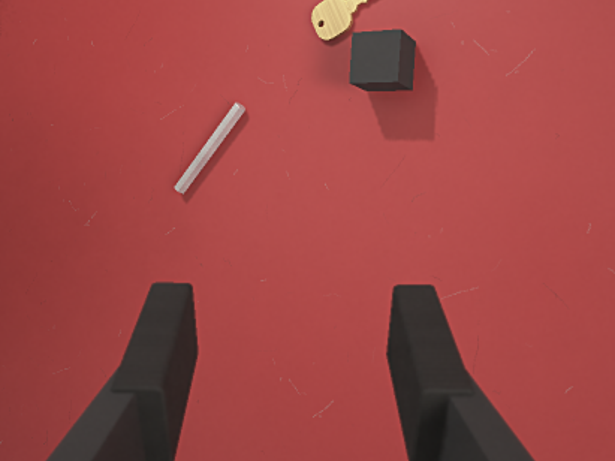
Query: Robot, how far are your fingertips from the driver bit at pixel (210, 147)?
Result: 24.4 centimetres
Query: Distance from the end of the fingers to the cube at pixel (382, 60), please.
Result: 19.1 centimetres
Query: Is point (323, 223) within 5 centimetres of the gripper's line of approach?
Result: no
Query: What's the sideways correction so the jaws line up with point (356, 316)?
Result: 3.7 centimetres to the right
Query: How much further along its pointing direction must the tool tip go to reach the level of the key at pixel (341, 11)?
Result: 23.2 centimetres
